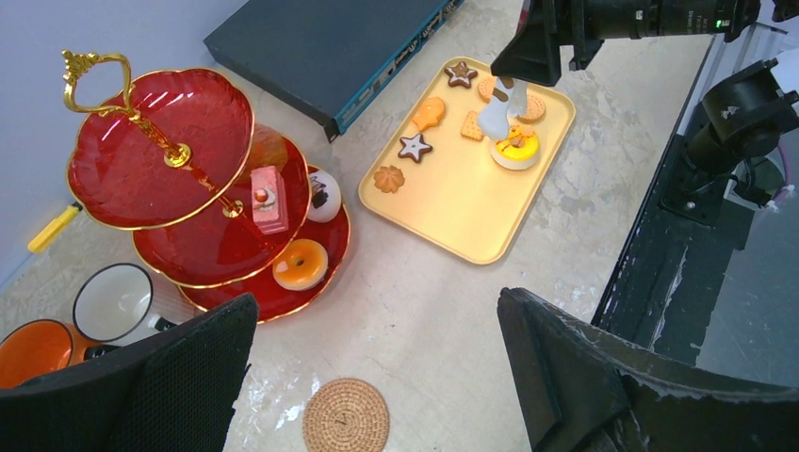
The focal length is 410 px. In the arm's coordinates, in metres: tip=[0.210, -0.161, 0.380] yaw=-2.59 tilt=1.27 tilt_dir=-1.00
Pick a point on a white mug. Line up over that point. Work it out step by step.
White mug: pixel (125, 296)
Going straight down, the gripper lands at: (421, 380)
Error right in the picture ≈ -0.334 m
Error up in the picture ≈ 0.085 m
Picture right, in the arm's axes = (cos(yaw), sin(yaw)) = (cos(-2.59), sin(-2.59)) = (-0.852, -0.524)
Picture up, in the arm's axes = (-sin(yaw), cos(yaw)) = (0.524, -0.852)
Move = error right · picture right + error up · picture up = -0.334 · (-0.852, -0.524) + 0.085 · (0.524, -0.852) = (0.329, 0.103) m
Target = tip + move = (0.210, -0.161) + (0.329, 0.103) = (0.539, -0.058) m
Distance to move = √(0.329² + 0.103²) = 0.345 m
Lined up before the move (within 0.02 m)? 0.345 ≥ 0.02, so no
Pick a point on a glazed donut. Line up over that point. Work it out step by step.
Glazed donut: pixel (301, 263)
Going straight down, the gripper lands at: (421, 380)
Error right in the picture ≈ -0.149 m
Error up in the picture ≈ 0.138 m
Picture right, in the arm's axes = (cos(yaw), sin(yaw)) = (cos(-2.59), sin(-2.59)) = (-0.852, -0.524)
Picture up, in the arm's axes = (-sin(yaw), cos(yaw)) = (0.524, -0.852)
Move = error right · picture right + error up · picture up = -0.149 · (-0.852, -0.524) + 0.138 · (0.524, -0.852) = (0.199, -0.040) m
Target = tip + move = (0.210, -0.161) + (0.199, -0.040) = (0.409, -0.201) m
Distance to move = √(0.199² + (-0.040)²) = 0.203 m
Lined up before the move (within 0.02 m)? 0.203 ≥ 0.02, so no
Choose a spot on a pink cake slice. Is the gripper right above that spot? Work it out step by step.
Pink cake slice: pixel (270, 209)
Going straight down, the gripper lands at: (421, 380)
Error right in the picture ≈ -0.147 m
Error up in the picture ≈ 0.154 m
Picture right, in the arm's axes = (cos(yaw), sin(yaw)) = (cos(-2.59), sin(-2.59)) = (-0.852, -0.524)
Picture up, in the arm's axes = (-sin(yaw), cos(yaw)) = (0.524, -0.852)
Move = error right · picture right + error up · picture up = -0.147 · (-0.852, -0.524) + 0.154 · (0.524, -0.852) = (0.206, -0.054) m
Target = tip + move = (0.210, -0.161) + (0.206, -0.054) = (0.416, -0.215) m
Distance to move = √(0.206² + (-0.054)²) = 0.213 m
Lined up (within 0.02 m)? 0.213 ≥ 0.02, so no
